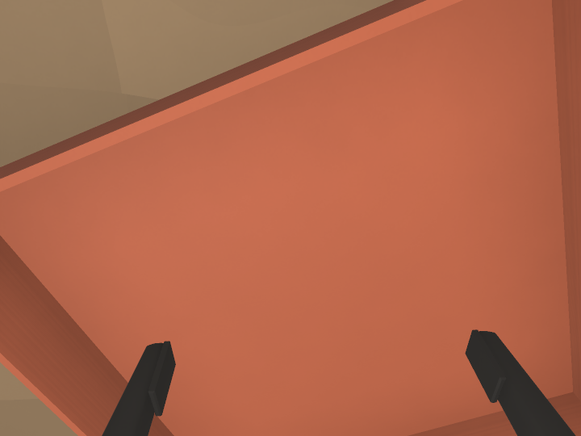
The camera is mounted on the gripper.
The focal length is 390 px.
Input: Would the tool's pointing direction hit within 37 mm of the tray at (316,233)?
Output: yes
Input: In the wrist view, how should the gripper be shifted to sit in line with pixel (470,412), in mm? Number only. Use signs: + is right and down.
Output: 76, 80
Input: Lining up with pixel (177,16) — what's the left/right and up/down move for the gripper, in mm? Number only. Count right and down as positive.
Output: -39, -86
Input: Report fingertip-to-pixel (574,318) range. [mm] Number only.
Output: 110
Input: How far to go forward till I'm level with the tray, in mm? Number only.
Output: 32
